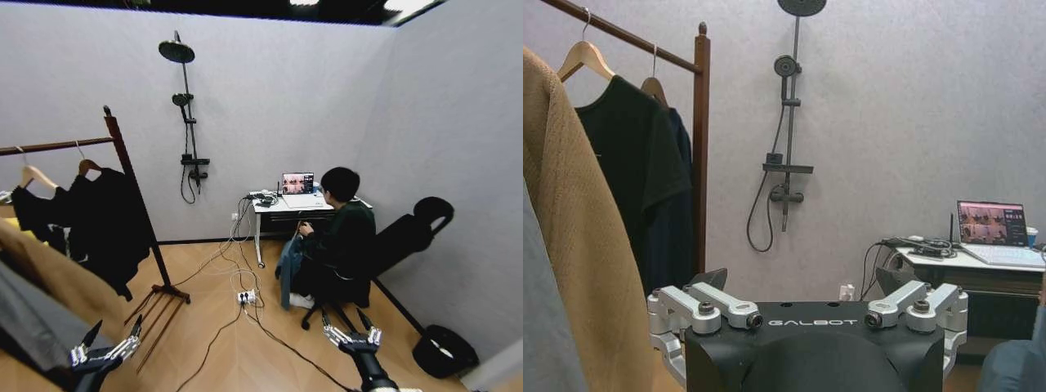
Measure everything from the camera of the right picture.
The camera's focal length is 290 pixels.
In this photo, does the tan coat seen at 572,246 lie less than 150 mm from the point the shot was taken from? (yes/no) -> no
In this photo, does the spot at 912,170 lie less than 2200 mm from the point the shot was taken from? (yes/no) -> yes
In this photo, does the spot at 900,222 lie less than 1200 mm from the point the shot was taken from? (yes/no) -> no
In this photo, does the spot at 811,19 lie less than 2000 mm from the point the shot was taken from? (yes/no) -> yes
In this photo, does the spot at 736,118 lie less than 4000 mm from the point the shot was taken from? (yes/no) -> yes
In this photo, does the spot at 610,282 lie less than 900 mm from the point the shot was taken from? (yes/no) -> yes
